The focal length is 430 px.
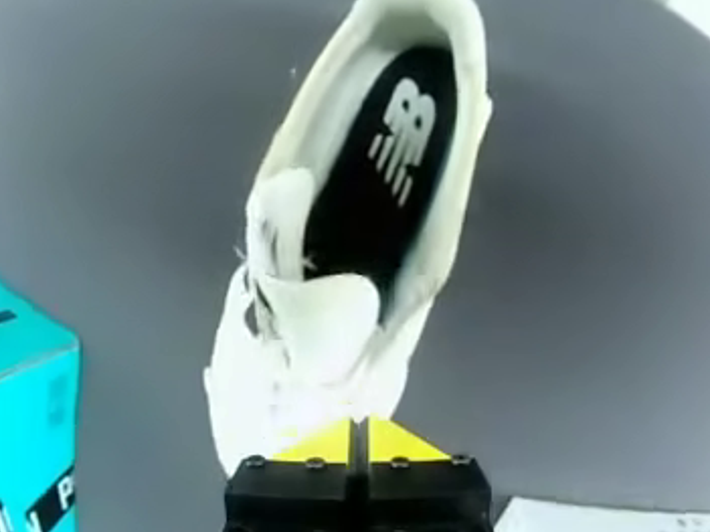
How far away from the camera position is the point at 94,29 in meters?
0.249

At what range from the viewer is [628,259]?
23.8 centimetres

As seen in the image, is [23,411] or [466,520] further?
[23,411]

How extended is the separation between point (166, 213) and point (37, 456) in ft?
0.689

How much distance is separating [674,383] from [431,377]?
0.621 feet

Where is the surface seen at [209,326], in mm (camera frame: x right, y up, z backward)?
(-93, -39, -261)

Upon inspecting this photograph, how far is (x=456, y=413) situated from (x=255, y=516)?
206 millimetres

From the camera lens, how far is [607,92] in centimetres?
22.8

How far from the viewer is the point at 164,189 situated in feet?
0.837

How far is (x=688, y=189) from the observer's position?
22.9 centimetres

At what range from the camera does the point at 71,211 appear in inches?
10.33

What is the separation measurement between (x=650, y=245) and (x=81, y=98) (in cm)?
41.7

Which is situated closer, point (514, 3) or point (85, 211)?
point (514, 3)

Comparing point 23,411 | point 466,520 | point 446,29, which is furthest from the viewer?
point 23,411

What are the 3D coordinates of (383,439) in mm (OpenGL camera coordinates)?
(7, -43, -100)

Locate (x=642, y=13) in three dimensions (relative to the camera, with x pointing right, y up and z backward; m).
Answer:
(0.210, 0.184, -0.219)

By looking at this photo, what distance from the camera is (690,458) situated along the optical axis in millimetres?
246

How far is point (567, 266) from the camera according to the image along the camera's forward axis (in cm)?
24.1

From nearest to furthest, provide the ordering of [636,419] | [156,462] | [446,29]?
[446,29] < [636,419] < [156,462]

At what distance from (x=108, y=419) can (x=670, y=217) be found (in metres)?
0.436

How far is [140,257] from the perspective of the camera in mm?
261

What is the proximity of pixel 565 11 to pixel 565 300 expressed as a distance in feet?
0.638

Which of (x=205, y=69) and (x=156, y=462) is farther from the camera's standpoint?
(x=156, y=462)
